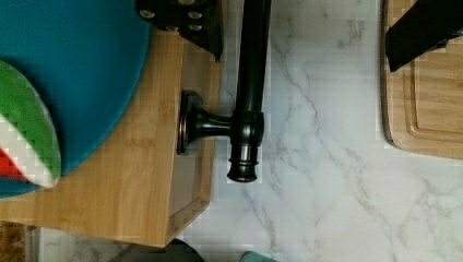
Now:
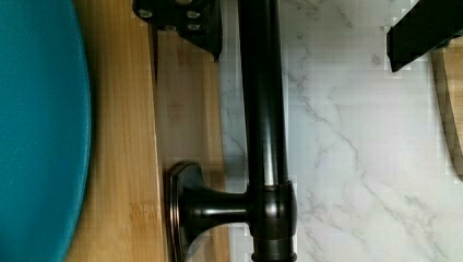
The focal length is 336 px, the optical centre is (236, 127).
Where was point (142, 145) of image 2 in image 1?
[172, 64]
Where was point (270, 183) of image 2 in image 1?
[249, 111]
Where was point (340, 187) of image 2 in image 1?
[300, 136]
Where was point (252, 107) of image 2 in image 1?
[246, 57]
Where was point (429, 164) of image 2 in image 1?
[367, 127]
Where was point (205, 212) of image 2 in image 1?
[204, 126]
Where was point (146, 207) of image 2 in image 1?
[169, 104]
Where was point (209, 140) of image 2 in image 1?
[209, 85]
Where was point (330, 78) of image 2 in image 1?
[306, 54]
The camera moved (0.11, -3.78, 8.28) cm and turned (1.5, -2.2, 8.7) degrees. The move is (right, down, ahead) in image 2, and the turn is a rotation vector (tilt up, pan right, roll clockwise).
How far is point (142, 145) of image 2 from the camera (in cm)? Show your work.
In image 1: (172, 64)
Lens distortion: small
Corrected for the turn = (172, 64) rotated by (-1.5, 2.2, -8.7) degrees = (177, 83)
Disparity in y = 83 - 145 = -62 px
Pixels from centre = 83 - 127 = -44 px
Depth = (focal length * move down - pixels from centre * move ahead) / disparity = (336 * (-3.78) - (-44) * 8.28) / (-62) = (-1270.08 - (-364.32)) / (-62) = -905.76 / (-62) = 14.6 cm
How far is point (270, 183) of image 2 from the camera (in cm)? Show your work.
In image 1: (249, 111)
Lens distortion: small
Corrected for the turn = (249, 111) rotated by (-1.5, 2.2, -8.7) degrees = (260, 117)
Disparity in y = 117 - 183 = -66 px
Pixels from centre = 117 - 127 = -10 px
Depth = (focal length * move down - pixels from centre * move ahead) / disparity = (336 * (-3.78) - (-10) * 8.28) / (-66) = (-1270.08 - (-82.8)) / (-66) = -1187.28 / (-66) = 18.0 cm
